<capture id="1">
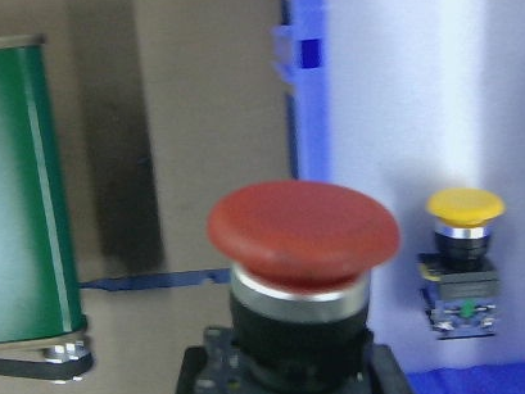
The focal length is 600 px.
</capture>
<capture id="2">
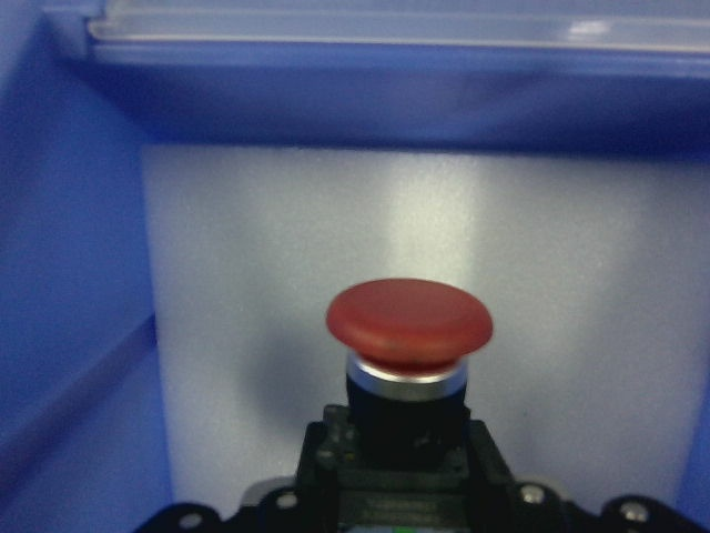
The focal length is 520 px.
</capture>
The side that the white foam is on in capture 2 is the right.
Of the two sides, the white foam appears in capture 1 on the right.
